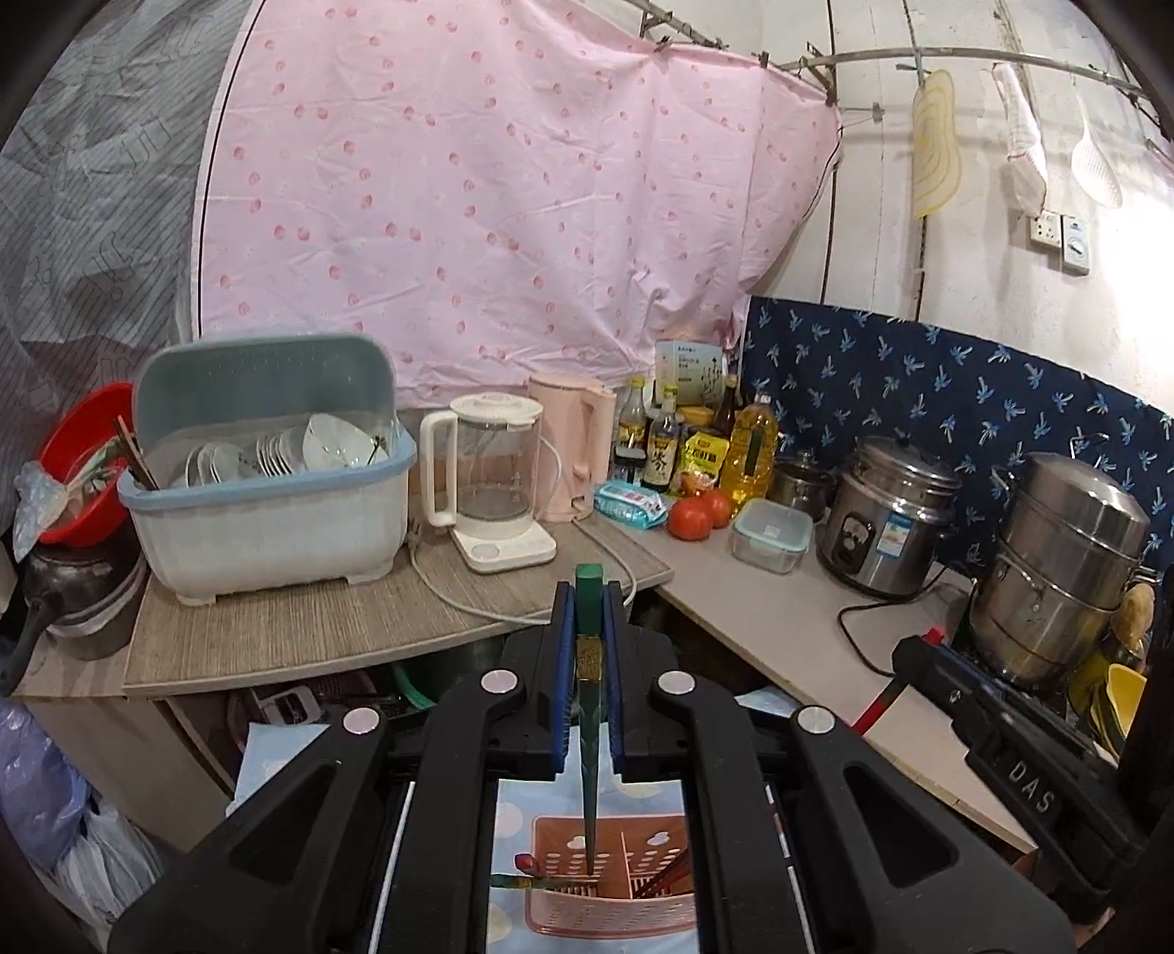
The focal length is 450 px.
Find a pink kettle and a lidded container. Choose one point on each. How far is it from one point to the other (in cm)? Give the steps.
Pink kettle: pixel (577, 448), depth ≈ 74.9 cm
Lidded container: pixel (771, 535), depth ≈ 76.2 cm
Offset in the image plane ≈ 38.0 cm
Depth offset = 76.2 − 74.9 = 1.3 cm
Total distance = √(offset in the image plane² + depth offset²) = √(38.0² + 1.3²) = 38.0 cm
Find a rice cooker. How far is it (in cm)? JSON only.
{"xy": [888, 514], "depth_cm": 64.8}
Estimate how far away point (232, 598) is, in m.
0.443
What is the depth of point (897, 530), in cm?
64.1
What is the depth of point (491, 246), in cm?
71.1
